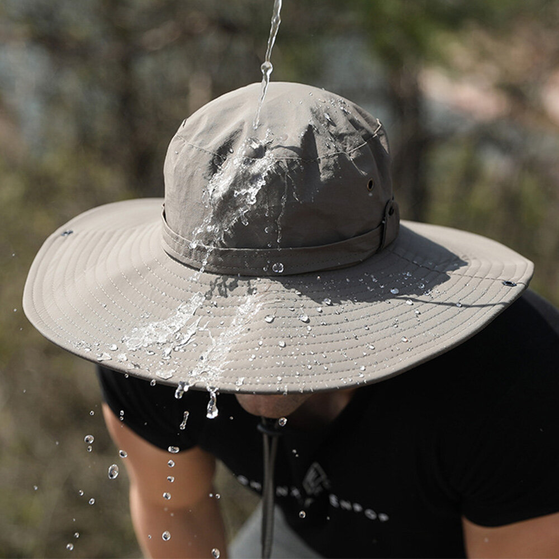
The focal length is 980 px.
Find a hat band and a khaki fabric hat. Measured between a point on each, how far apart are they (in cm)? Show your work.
Hat band: pixel (283, 255), depth ≈ 73.1 cm
Khaki fabric hat: pixel (270, 258), depth ≈ 73.1 cm
Offset across the image ≈ 1.0 cm
Depth offset = 73.1 - 73.1 = 0.0 cm
Distance = √(offset across the image² + depth offset²) = √(1.0² + 0.0²) = 1.0 cm
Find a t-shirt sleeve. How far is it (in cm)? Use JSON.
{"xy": [153, 410], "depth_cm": 95.6}
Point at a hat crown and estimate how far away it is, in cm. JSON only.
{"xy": [275, 173], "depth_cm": 71.1}
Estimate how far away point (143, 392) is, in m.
0.941
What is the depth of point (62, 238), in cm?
91.7
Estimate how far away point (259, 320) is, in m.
0.714
